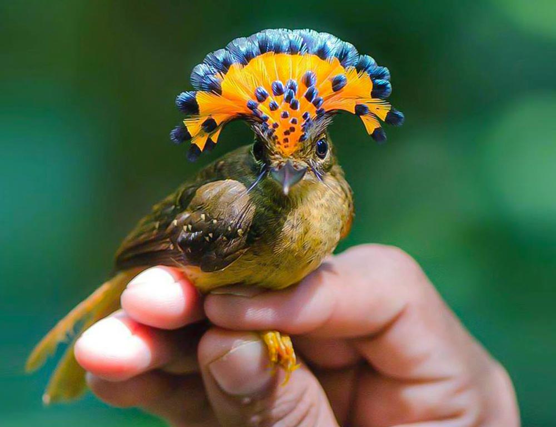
Operator: How far off is the bird at pixel (248,184) from whoever took this picture (centimeters)?
Robot: approximately 24.3 cm
Operator: Tell me how wide the bird at pixel (248,184) is. Answer in centimeters.
Robot: approximately 5.4 cm
